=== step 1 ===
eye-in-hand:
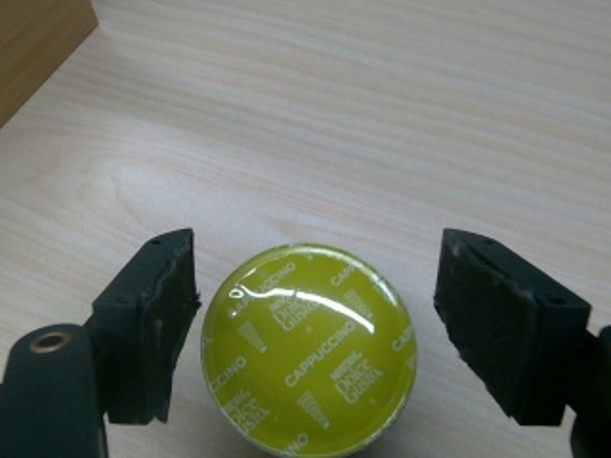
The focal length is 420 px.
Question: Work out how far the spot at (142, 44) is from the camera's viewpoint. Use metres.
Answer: 0.21

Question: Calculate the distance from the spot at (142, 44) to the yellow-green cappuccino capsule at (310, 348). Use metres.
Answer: 0.19

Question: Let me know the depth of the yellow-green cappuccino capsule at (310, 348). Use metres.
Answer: 0.09

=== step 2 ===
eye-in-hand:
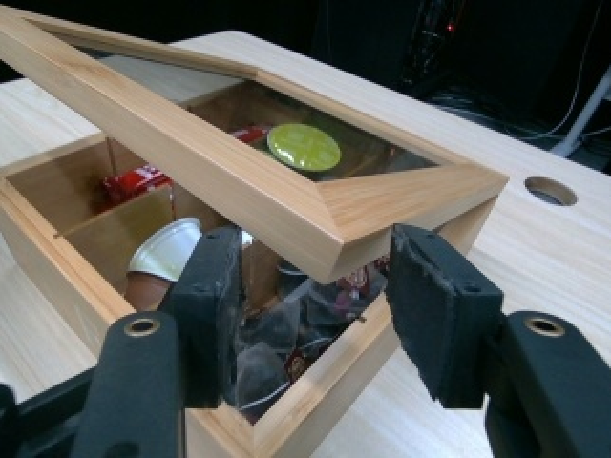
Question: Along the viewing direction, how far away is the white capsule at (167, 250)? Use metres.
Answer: 0.24

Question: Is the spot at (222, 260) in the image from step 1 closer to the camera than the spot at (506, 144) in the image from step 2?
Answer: Yep.

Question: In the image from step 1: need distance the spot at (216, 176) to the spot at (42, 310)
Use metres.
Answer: 0.08

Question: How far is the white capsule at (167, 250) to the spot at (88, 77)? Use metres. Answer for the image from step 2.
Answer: 0.11

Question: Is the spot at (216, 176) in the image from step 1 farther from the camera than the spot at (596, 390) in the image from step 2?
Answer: Yep.

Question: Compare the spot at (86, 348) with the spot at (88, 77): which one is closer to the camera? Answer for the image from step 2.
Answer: spot at (88, 77)

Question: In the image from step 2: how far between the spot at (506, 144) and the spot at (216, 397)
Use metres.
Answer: 0.51

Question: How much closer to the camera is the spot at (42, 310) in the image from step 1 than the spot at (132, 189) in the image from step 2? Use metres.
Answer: 0.13

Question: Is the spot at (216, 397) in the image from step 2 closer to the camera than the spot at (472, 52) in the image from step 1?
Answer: Yep.

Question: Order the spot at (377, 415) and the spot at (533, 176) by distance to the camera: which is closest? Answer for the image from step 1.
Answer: spot at (377, 415)

